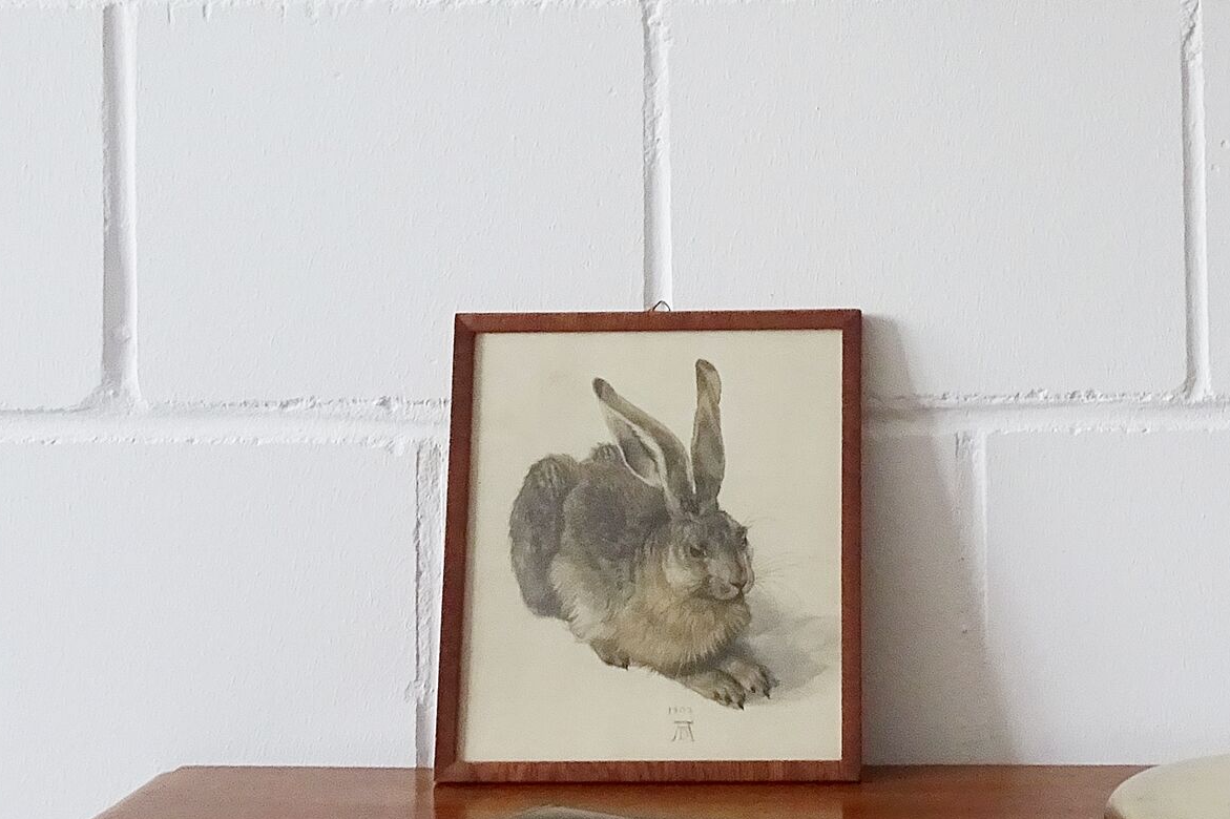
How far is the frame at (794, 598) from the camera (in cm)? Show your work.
Opposite edges: (652, 310), (652, 778)
Physical size ≈ 22.0 cm
Size in pixels = 778 - 310 = 468 px
Focal length ≈ 1940 px
Distance = focal length * physical size / size in pixels = 1940 * 22.0 / 468 = 91.2 cm
